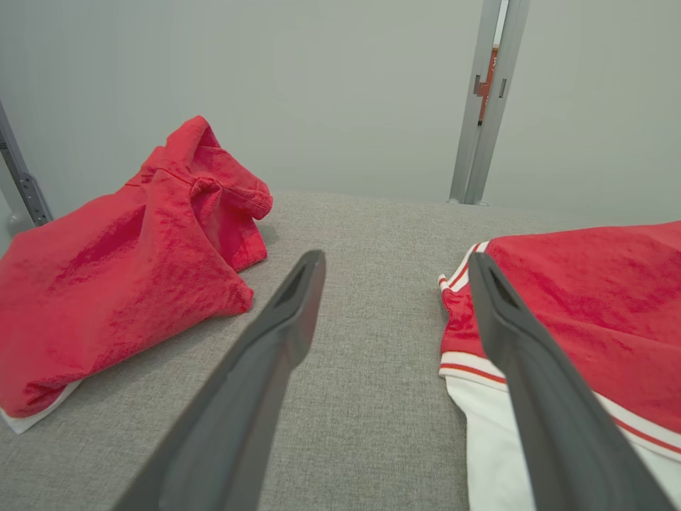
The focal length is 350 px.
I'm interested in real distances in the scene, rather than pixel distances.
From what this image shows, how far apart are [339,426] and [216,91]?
70.8cm

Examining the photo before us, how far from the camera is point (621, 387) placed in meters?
0.190

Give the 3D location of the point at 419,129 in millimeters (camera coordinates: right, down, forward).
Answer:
(164, -262, 694)

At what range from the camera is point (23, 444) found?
20.3 cm

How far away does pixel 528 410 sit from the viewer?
2.45 inches

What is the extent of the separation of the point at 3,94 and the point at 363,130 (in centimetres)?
76.3

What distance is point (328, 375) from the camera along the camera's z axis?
0.227 metres

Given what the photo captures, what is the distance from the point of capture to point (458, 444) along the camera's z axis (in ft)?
0.618

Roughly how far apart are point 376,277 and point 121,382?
191 mm

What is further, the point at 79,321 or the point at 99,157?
the point at 99,157

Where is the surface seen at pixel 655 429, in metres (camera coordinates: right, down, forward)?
(0.180, 0.101, 0.174)

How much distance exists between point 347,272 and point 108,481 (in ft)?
0.656

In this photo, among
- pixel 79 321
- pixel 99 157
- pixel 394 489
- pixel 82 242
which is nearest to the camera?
pixel 394 489

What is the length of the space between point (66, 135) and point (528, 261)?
37.77 inches

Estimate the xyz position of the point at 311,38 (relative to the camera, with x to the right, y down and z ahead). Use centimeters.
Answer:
(-5.4, -40.2, 63.5)

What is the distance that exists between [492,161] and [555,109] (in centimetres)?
15.5

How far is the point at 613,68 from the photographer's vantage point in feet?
1.875

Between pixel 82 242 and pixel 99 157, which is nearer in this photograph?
pixel 82 242

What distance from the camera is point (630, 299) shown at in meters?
0.240

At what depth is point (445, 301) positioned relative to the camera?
251 mm

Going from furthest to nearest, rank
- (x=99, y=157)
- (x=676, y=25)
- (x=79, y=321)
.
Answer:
1. (x=99, y=157)
2. (x=676, y=25)
3. (x=79, y=321)

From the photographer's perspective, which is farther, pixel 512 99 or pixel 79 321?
pixel 512 99

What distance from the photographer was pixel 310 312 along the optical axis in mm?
90
